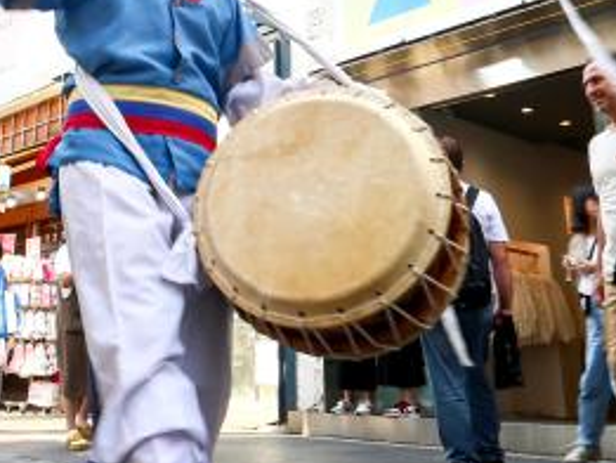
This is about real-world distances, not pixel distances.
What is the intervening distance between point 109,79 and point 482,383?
147 inches

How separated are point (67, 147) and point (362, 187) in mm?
689

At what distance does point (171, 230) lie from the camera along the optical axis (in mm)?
2076

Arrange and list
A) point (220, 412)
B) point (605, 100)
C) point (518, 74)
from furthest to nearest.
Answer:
point (518, 74) > point (605, 100) > point (220, 412)

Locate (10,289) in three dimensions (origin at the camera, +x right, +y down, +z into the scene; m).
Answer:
(-3.25, 0.66, 10.10)

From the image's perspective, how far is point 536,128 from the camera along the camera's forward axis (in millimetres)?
9780

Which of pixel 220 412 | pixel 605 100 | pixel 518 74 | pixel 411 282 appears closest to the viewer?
pixel 411 282

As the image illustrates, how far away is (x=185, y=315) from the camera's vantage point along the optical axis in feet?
6.64

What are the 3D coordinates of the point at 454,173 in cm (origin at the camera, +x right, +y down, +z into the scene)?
(29, -12, 197)

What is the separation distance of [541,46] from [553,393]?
9.46 feet

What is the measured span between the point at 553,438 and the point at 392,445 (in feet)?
3.83

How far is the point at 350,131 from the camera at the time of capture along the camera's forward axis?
1.97 metres

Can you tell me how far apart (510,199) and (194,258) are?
26.6 ft

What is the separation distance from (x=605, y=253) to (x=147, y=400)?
3.06m

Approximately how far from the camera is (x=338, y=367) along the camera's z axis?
8.29m

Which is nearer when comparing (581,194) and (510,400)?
(581,194)

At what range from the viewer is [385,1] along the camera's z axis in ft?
29.7

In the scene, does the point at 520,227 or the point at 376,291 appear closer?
the point at 376,291

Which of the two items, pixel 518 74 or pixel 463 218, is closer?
pixel 463 218

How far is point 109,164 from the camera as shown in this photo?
203 centimetres

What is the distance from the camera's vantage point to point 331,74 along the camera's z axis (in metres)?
2.41

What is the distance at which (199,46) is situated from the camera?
227cm

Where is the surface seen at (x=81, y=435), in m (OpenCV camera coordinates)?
(-1.54, 1.39, 6.40)
